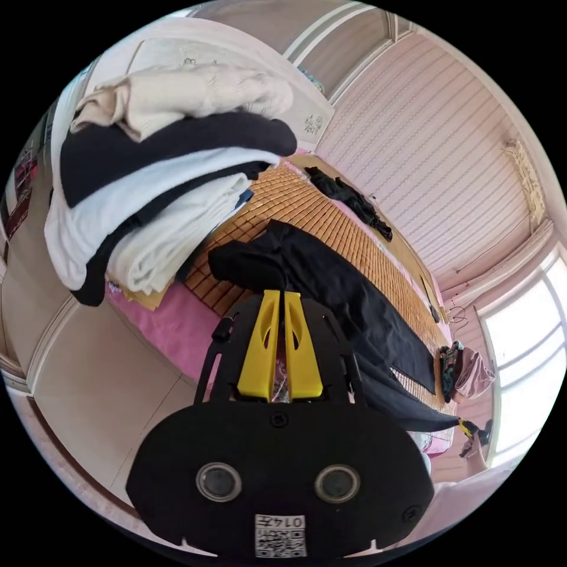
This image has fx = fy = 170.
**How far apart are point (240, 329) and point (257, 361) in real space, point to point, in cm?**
2.1 centimetres.

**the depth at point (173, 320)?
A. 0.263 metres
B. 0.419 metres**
A

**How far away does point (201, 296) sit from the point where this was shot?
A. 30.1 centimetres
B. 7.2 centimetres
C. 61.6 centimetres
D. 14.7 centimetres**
A

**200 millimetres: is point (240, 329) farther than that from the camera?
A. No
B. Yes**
A

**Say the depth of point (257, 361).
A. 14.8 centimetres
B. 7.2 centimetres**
B

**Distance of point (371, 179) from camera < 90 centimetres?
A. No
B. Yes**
A

